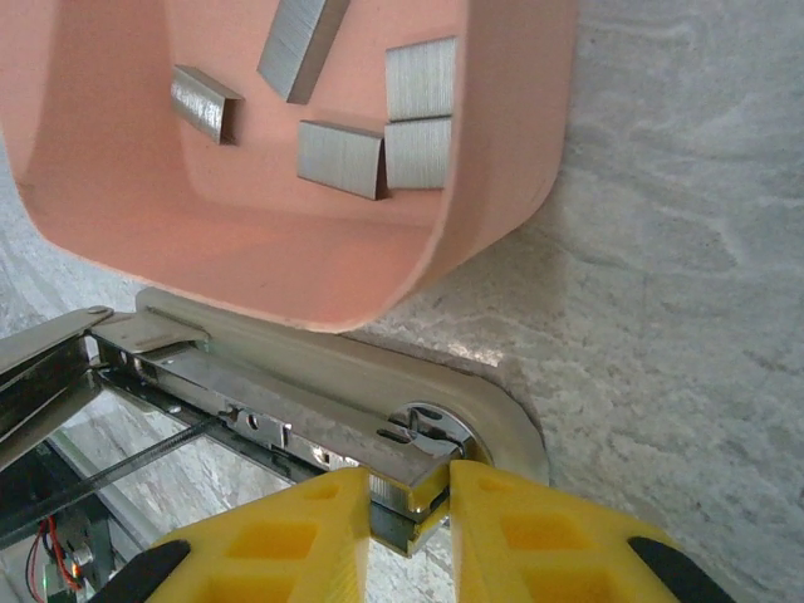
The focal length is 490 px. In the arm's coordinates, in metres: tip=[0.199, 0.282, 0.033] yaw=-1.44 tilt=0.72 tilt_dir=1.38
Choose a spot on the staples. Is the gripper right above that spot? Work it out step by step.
Staples: pixel (339, 158)
Going straight down, the gripper lands at: (409, 487)
Gap right in the image ~ -0.025 m
Gap up in the image ~ 0.062 m
Image right, in the arm's axes = (cos(yaw), sin(yaw)) = (cos(-1.44), sin(-1.44)) = (0.130, -0.991)
Image up, in the arm's axes = (-sin(yaw), cos(yaw)) = (0.991, 0.130)
Move = gap right * image right + gap up * image up = -0.025 * (0.130, -0.991) + 0.062 * (0.991, 0.130) = (0.058, 0.033) m
Goal = tip + move = (0.199, 0.282) + (0.058, 0.033) = (0.257, 0.315) m
Length of the move = sqrt(0.058**2 + 0.033**2) = 0.067 m
Lined up (within 0.02 m)? 0.067 >= 0.02, so no
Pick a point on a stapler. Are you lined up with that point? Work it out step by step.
Stapler: pixel (289, 390)
Going straight down, the gripper lands at: (409, 487)
Gap right in the image ~ -0.036 m
Gap up in the image ~ 0.011 m
Image right, in the arm's axes = (cos(yaw), sin(yaw)) = (cos(-1.44), sin(-1.44)) = (0.130, -0.991)
Image up, in the arm's axes = (-sin(yaw), cos(yaw)) = (0.991, 0.130)
Move = gap right * image right + gap up * image up = -0.036 * (0.130, -0.991) + 0.011 * (0.991, 0.130) = (0.006, 0.037) m
Goal = tip + move = (0.199, 0.282) + (0.006, 0.037) = (0.205, 0.319) m
Length of the move = sqrt(0.006**2 + 0.037**2) = 0.037 m
Lined up (within 0.02 m)? 0.037 >= 0.02, so no
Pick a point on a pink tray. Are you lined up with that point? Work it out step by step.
Pink tray: pixel (251, 239)
Going straight down, the gripper lands at: (409, 487)
Gap right in the image ~ -0.041 m
Gap up in the image ~ 0.046 m
Image right, in the arm's axes = (cos(yaw), sin(yaw)) = (cos(-1.44), sin(-1.44)) = (0.130, -0.991)
Image up, in the arm's axes = (-sin(yaw), cos(yaw)) = (0.991, 0.130)
Move = gap right * image right + gap up * image up = -0.041 * (0.130, -0.991) + 0.046 * (0.991, 0.130) = (0.040, 0.047) m
Goal = tip + move = (0.199, 0.282) + (0.040, 0.047) = (0.239, 0.329) m
Length of the move = sqrt(0.040**2 + 0.047**2) = 0.062 m
Lined up (within 0.02 m)? 0.062 >= 0.02, so no
